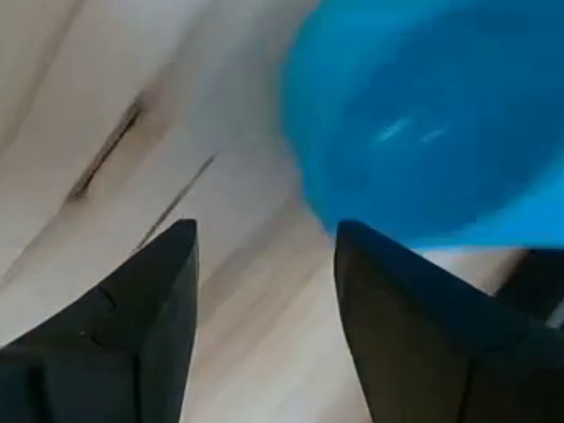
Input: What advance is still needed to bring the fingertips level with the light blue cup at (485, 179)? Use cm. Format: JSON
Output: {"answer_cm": 1.2}
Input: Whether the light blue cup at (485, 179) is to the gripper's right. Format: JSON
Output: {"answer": true}
